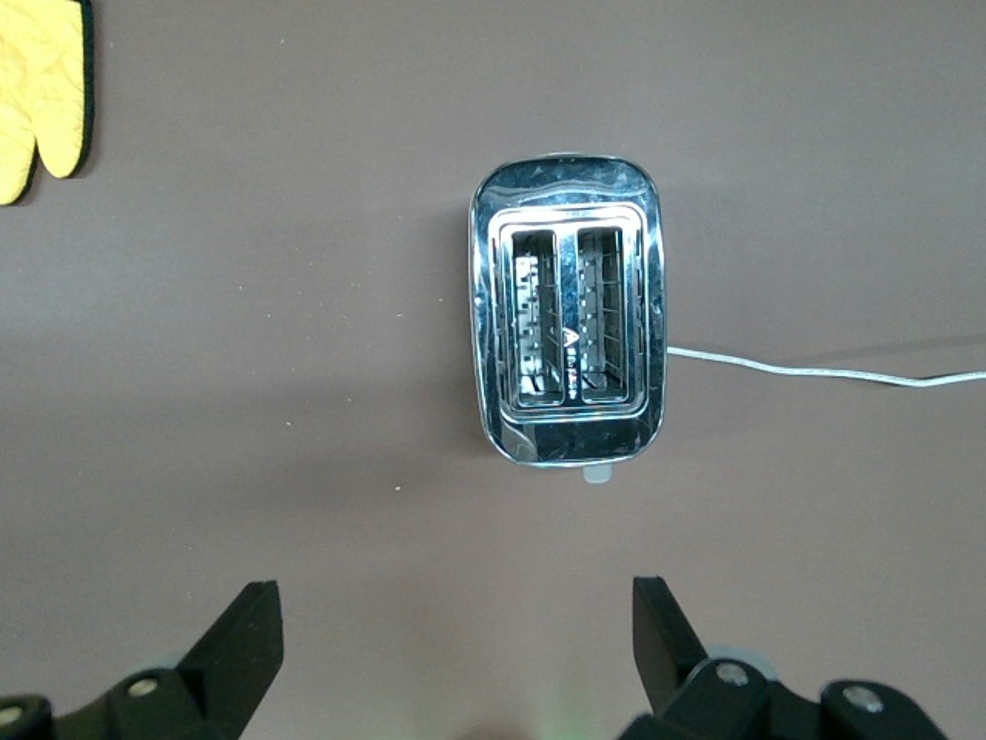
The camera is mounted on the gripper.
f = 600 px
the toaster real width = 0.153 meters
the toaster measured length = 0.247 meters
